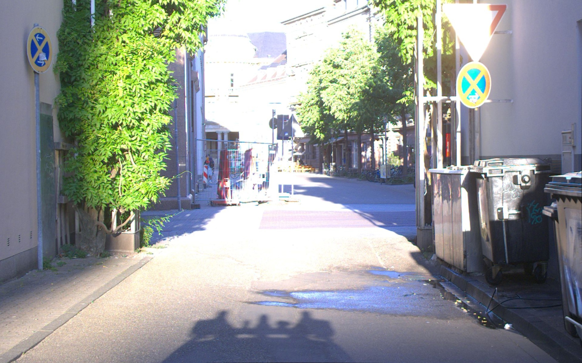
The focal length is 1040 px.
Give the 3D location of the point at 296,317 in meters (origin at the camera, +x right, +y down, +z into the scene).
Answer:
(0.07, 1.35, 10.03)

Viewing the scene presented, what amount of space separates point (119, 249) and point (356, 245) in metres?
3.81

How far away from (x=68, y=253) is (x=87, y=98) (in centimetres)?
223

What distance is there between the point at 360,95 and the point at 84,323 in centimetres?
7015

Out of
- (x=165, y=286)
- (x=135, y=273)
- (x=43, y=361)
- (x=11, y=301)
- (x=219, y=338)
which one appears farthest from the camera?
(x=135, y=273)

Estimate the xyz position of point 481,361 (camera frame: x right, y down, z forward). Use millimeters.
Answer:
(1467, 1395, 7915)

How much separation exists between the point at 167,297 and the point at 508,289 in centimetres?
364

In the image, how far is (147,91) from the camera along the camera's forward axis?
597 inches

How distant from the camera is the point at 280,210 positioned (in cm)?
3004

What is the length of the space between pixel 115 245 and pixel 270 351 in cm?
790

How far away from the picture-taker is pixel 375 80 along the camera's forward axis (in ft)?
208

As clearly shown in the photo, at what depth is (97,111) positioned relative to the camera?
1512 centimetres

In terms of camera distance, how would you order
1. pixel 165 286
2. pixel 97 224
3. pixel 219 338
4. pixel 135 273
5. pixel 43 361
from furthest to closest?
pixel 97 224
pixel 135 273
pixel 165 286
pixel 219 338
pixel 43 361

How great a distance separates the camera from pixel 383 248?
16.6m

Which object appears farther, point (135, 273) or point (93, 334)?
point (135, 273)

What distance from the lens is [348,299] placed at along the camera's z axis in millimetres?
11444

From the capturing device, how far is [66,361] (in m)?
7.60

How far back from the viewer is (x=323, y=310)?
34.6 feet

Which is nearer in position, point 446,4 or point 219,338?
point 219,338

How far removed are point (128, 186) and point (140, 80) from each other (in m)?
1.57

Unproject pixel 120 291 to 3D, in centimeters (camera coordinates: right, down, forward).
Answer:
(-186, 125, 1147)

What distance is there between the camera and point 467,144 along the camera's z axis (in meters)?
15.6

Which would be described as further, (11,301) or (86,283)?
(86,283)
